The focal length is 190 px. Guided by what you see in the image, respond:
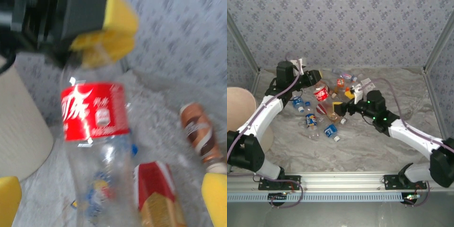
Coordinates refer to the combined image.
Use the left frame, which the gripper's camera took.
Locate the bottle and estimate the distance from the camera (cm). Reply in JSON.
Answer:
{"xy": [92, 111], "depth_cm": 15.4}

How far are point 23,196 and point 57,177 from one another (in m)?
0.089

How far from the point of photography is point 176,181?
1.173 feet

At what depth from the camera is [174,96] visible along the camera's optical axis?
1.850 feet

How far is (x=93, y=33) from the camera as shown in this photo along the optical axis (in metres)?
0.151

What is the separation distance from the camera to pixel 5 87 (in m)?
0.384

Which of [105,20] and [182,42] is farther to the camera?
[182,42]

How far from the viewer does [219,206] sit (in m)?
0.081

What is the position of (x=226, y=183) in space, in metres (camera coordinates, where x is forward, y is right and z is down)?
(0.077, 0.047, 0.029)

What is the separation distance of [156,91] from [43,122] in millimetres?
367

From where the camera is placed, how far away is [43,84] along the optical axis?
0.659m

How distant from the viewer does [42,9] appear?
15.0cm

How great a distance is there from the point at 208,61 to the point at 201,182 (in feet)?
1.164

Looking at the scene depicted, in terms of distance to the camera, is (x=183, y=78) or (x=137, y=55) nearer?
(x=183, y=78)

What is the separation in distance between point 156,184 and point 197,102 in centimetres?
30.9

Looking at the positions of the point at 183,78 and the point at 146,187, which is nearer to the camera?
the point at 146,187

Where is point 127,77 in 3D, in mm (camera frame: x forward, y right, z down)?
(747, 54, -144)

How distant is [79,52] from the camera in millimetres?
189
